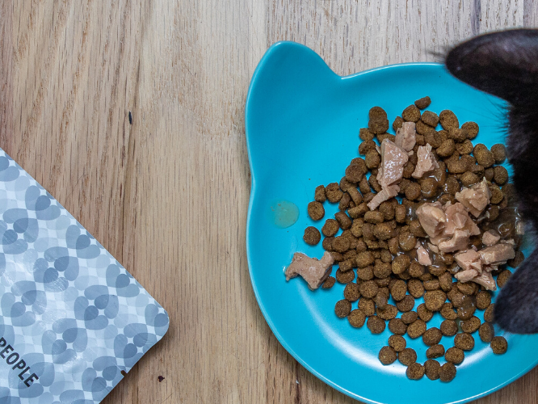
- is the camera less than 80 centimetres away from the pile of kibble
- yes
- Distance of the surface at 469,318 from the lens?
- about 39.5 centimetres
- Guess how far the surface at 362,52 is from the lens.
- about 40.5 centimetres
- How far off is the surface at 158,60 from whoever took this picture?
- about 40.8 centimetres
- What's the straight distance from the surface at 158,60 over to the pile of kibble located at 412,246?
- about 14.8 centimetres
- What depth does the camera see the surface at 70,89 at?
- about 40.8 centimetres
